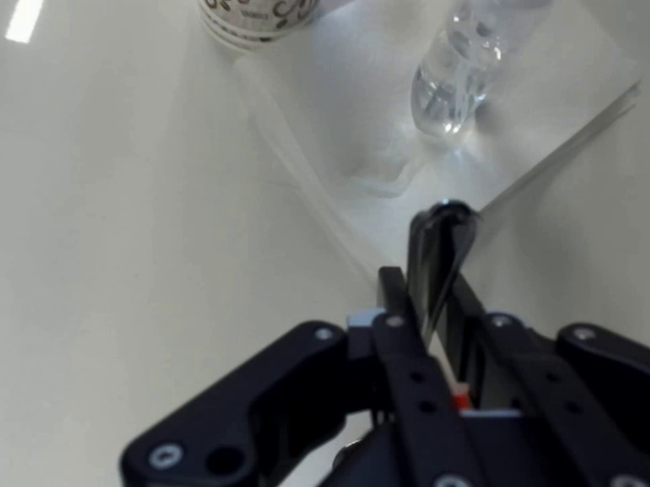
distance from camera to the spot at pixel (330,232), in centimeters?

32.6 centimeters

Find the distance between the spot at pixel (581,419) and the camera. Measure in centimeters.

8.5 centimeters

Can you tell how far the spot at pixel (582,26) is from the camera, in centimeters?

40.8 centimeters

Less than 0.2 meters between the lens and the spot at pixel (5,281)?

no

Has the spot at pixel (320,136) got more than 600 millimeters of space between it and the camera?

no

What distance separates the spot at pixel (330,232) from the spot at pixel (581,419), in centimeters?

24.7 centimeters

